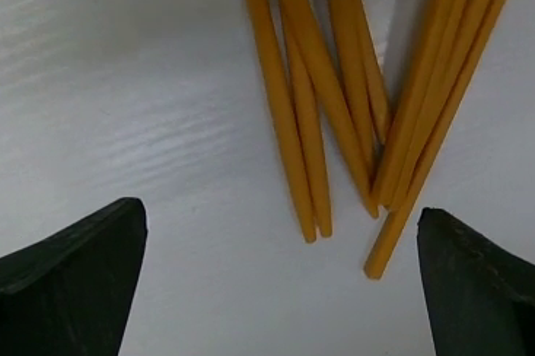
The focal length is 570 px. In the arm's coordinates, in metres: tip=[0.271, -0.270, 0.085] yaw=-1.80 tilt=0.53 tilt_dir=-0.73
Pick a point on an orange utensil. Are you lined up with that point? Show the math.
Orange utensil: at (394, 225)
Where the gripper would land: (235, 122)
Offset right in the image ≈ 0.066 m
Offset up in the image ≈ -0.052 m
Image right, in the arm's axes = (cos(yaw), sin(yaw)) = (cos(-1.80), sin(-1.80)) = (-0.227, -0.974)
Image up, in the arm's axes = (-sin(yaw), cos(yaw)) = (0.974, -0.227)
Move = offset right * image right + offset up * image up = 0.066 * (-0.227, -0.974) + (-0.052) * (0.974, -0.227) = (-0.066, -0.052) m
New position = tip + move = (0.271, -0.270) + (-0.066, -0.052) = (0.205, -0.322) m
Distance to move = sqrt((-0.066)^2 + (-0.052)^2) = 0.084 m
Lined up (within 0.02 m)? 0.084 >= 0.02, so no
